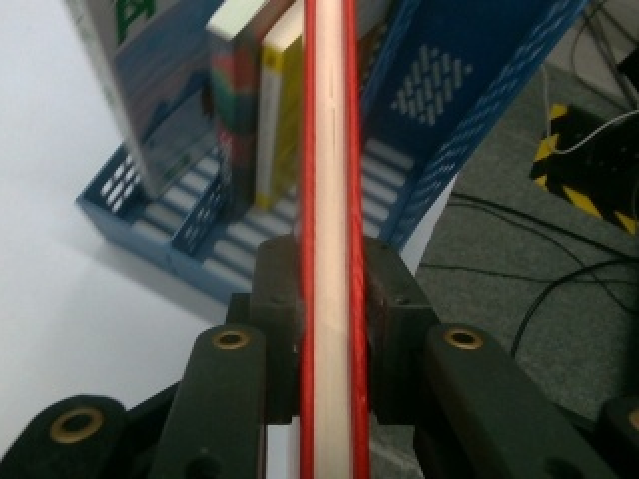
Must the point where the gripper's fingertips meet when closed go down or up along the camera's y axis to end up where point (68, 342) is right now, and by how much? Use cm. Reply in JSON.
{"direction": "down", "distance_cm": 8.4}

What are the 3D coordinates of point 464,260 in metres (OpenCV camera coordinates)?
(0.384, 0.056, 1.198)

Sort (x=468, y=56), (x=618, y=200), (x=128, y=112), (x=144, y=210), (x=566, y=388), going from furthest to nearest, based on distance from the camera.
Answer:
(x=618, y=200), (x=566, y=388), (x=144, y=210), (x=468, y=56), (x=128, y=112)

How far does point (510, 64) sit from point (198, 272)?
0.930 feet

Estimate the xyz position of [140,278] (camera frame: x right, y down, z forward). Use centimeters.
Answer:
(-17.2, 3.7, 40.2)

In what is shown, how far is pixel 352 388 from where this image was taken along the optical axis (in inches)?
3.14

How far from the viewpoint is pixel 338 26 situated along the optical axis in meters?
0.105

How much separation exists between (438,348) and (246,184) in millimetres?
330

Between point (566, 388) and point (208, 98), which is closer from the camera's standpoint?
point (208, 98)

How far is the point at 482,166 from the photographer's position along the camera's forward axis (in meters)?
1.317

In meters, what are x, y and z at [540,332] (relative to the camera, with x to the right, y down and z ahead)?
(0.567, 0.240, 1.168)

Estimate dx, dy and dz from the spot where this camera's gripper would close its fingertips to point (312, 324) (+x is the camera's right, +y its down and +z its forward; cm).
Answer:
(-0.1, 0.7, -3.0)

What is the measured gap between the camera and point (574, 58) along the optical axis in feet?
5.015

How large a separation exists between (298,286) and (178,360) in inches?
13.31

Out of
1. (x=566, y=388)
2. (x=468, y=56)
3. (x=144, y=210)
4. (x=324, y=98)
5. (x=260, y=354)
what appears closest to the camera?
(x=260, y=354)

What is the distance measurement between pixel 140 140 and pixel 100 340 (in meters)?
0.184

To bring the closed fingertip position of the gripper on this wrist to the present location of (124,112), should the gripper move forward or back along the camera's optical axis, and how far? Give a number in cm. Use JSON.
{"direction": "forward", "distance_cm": 18.9}

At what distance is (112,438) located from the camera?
0.172 ft

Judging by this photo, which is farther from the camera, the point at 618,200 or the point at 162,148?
the point at 618,200

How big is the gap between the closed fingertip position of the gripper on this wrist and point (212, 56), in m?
0.172

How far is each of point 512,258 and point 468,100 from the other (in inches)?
36.16

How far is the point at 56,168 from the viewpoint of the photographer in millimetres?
423

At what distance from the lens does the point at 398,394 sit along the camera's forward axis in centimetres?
8.1

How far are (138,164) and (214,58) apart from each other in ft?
0.567

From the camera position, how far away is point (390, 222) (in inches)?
18.44

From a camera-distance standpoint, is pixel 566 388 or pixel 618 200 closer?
pixel 566 388

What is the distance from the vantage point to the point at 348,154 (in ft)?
0.308
